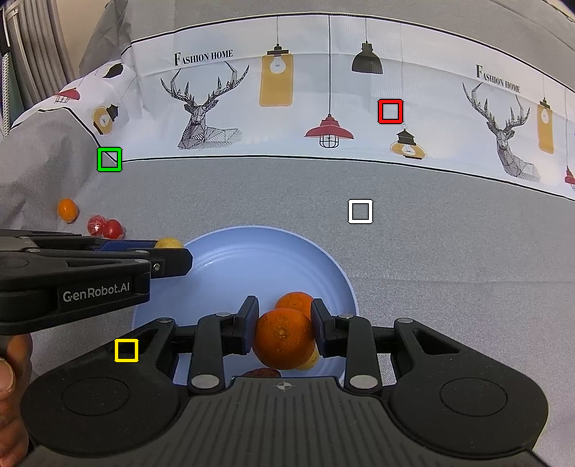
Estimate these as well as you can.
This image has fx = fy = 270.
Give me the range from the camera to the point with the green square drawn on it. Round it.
43 centimetres
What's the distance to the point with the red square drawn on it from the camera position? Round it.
42 centimetres
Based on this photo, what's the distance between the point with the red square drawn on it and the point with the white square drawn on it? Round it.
24 centimetres
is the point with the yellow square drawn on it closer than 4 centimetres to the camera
no
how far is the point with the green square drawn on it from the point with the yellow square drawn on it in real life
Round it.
50 centimetres
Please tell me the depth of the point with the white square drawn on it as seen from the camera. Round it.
32 centimetres
